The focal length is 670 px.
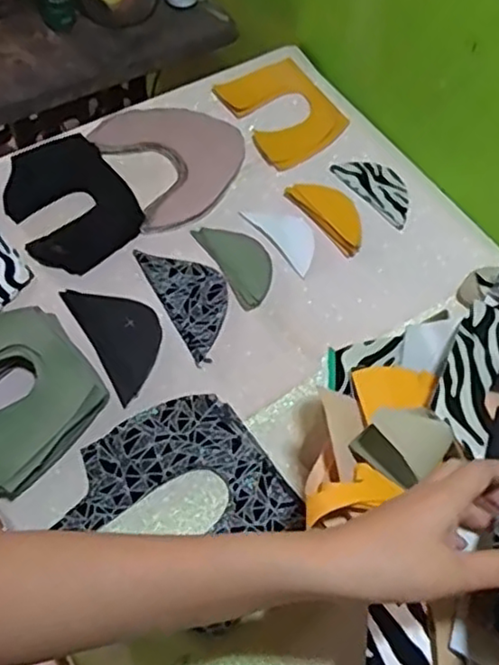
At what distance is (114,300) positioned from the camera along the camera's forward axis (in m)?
0.69

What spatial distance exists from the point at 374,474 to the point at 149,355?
27.9 cm

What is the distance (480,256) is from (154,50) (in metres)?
0.51

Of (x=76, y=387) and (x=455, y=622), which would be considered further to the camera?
(x=76, y=387)

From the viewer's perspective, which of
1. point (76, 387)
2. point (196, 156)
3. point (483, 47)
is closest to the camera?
point (76, 387)

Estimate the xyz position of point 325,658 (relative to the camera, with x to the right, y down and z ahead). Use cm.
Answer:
(6.1, 26.3, 53.5)

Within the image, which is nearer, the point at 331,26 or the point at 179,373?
the point at 179,373

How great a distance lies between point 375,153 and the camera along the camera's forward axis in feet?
2.65

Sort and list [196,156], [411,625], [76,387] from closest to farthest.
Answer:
[411,625] → [76,387] → [196,156]

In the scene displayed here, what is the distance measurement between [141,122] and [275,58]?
20.4 centimetres

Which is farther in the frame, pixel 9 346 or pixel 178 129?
pixel 178 129

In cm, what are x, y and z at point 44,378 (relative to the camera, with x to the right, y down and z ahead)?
(-18.7, 4.2, 60.5)

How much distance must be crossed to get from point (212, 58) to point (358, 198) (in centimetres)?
33.9

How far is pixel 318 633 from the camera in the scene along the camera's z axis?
53.7 centimetres

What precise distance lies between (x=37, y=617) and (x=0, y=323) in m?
0.36

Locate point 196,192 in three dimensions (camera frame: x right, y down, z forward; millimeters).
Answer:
(-61, -162, 770)

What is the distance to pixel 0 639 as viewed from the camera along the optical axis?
0.33 m

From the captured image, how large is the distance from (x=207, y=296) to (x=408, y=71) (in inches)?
13.68

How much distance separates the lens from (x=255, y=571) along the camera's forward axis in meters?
0.34

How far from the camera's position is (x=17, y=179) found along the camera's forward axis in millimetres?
741

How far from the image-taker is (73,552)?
338 millimetres

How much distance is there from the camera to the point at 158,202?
758 millimetres

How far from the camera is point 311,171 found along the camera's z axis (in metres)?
0.80
